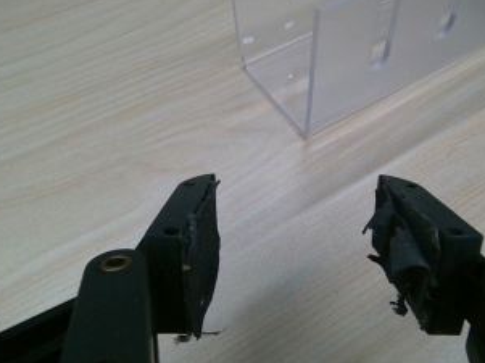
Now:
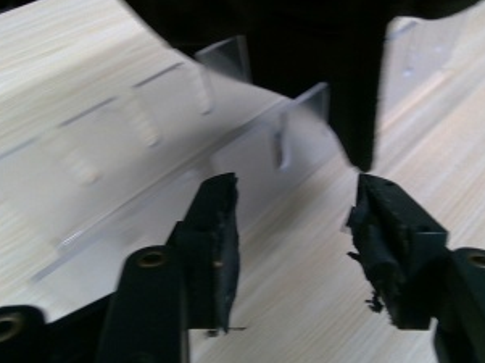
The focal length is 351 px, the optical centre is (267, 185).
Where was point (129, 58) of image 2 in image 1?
out of view
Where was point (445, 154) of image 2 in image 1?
out of view
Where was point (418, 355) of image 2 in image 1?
out of view
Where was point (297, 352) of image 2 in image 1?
[483, 188]
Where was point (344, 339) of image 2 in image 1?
out of view
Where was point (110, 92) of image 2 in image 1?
out of view
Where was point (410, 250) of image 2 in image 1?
on the gripper
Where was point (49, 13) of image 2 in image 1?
out of view
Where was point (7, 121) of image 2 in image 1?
out of view
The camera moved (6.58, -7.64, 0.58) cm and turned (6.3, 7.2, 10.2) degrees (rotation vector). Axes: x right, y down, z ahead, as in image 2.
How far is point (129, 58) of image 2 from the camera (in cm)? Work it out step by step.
Same point in image 1: out of view, so can't triangulate
Estimated depth ≈ 31.0 cm
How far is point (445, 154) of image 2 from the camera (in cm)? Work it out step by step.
Same point in image 1: out of view, so can't triangulate
Estimated depth ≈ 23.2 cm
